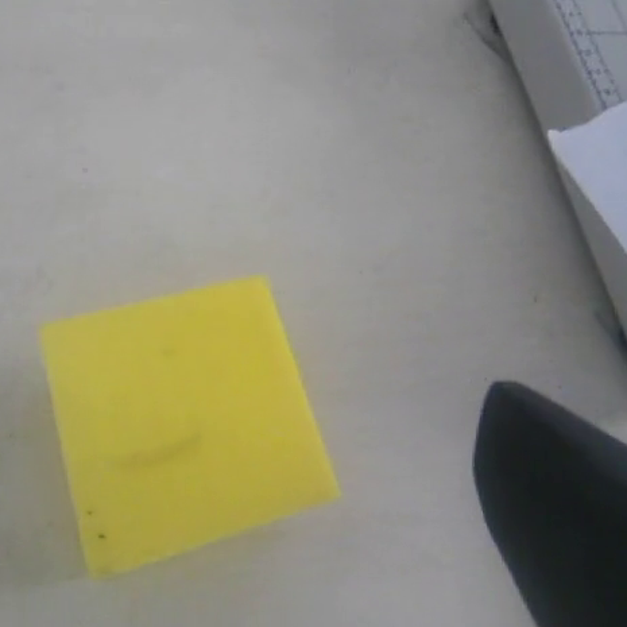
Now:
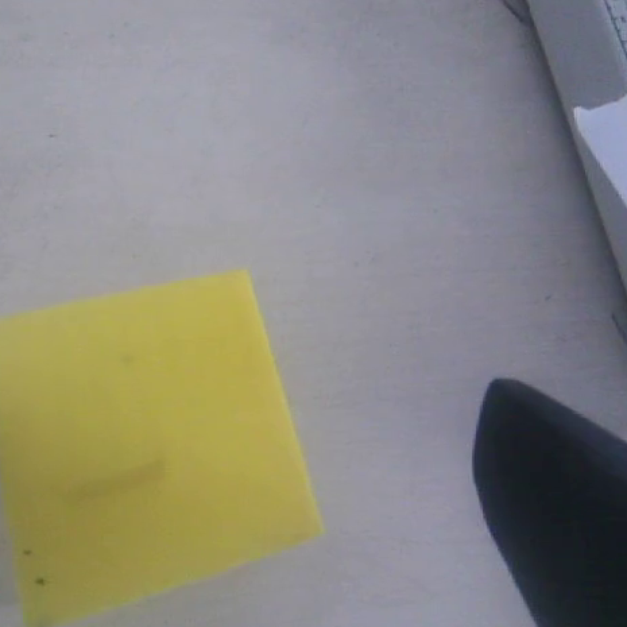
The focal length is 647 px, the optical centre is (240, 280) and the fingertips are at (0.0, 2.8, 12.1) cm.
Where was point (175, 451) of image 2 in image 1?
[209, 427]
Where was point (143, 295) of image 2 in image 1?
[176, 299]
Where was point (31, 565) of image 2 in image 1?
[94, 523]
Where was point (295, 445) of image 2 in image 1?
[313, 420]
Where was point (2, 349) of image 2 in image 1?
[61, 345]
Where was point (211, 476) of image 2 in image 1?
[240, 447]
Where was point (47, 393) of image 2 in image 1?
[100, 380]
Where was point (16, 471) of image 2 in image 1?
[78, 445]
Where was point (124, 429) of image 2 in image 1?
[165, 410]
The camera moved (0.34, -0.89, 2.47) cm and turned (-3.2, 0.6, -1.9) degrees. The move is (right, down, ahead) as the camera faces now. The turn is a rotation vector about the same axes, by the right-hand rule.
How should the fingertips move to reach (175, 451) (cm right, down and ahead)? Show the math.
Same point in image 1: (209, 427)
Lens distortion: small
Corrected for the turn = (209, 427) rotated by (3.2, -0.6, 1.9) degrees = (198, 388)
Disparity in y = 388 - 451 = -63 px
Pixels from centre = 388 - 280 = 108 px
Depth = (focal length * move down - pixels from centre * move ahead) / disparity = (647 * (-0.89) - 108 * 2.47) / (-63) = (-575.83 - 266.76) / (-63) = -842.59 / (-63) = 13.4 cm
Right of the camera = (x - centre x) * depth / focal length = (175 - 240) * 13.4 / 647 = -1.3 cm
Down from the camera = (y - centre y) * depth / focal length = (451 - 280) * 13.4 / 647 = 3.5 cm
From the fingertips = (right, down, depth) - fingertips = (-1.3, 3.5, 13.4) - (0.0, 2.8, 12.1) = (-1.3, 0.7, 1.3) cm
Would the fingertips close on that exact spot? maybe
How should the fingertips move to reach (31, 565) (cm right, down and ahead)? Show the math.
Same point in image 1: (94, 523)
Lens distortion: small
Corrected for the turn = (94, 523) rotated by (3.2, -0.6, 1.9) degrees = (82, 478)
Disparity in y = 478 - 565 = -87 px
Pixels from centre = 478 - 280 = 198 px
Depth = (focal length * move down - pixels from centre * move ahead) / disparity = (647 * (-0.89) - 198 * 2.47) / (-87) = (-575.83 - 489.06) / (-87) = -1064.89 / (-87) = 12.2 cm
Right of the camera = (x - centre x) * depth / focal length = (31 - 240) * 12.2 / 647 = -3.9 cm
Down from the camera = (y - centre y) * depth / focal length = (565 - 280) * 12.2 / 647 = 5.4 cm
From the fingertips = (right, down, depth) - fingertips = (-3.9, 5.4, 12.2) - (0.0, 2.8, 12.1) = (-3.9, 2.6, 0.1) cm
Would the fingertips close on that exact spot? no
